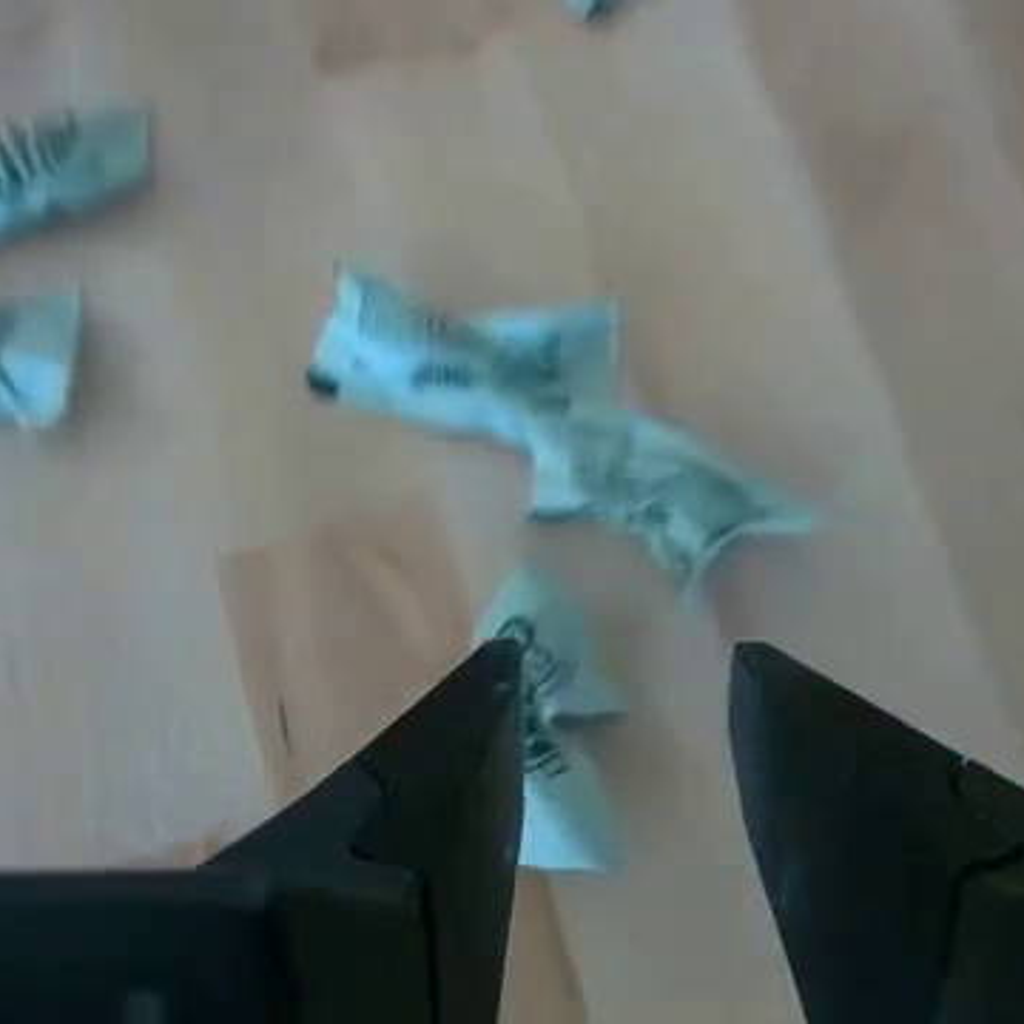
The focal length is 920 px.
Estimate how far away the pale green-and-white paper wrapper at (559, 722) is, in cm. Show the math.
Actual size ~ 5.3 cm
Edges: (530, 569), (588, 868)
Size in the image = sqrt((588 - 530)**2 + (868 - 569)**2) = 305 px
Depth = focal length * actual size / size in the image = 920 * 5.3 / 305 = 16.0 cm
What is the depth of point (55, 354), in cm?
17.2
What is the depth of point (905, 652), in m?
0.172
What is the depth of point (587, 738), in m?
0.168
